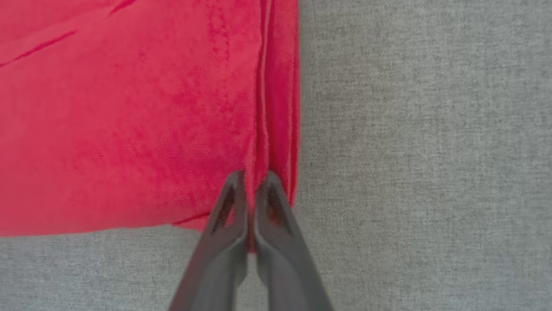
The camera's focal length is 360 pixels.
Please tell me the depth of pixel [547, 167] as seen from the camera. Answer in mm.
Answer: ~122 mm
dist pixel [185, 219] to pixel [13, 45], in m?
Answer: ~0.095 m
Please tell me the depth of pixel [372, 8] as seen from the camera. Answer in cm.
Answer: ~12.3 cm
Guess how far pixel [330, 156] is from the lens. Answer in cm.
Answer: ~12.9 cm
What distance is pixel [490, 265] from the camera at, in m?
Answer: ~0.128 m
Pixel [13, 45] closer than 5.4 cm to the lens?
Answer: no
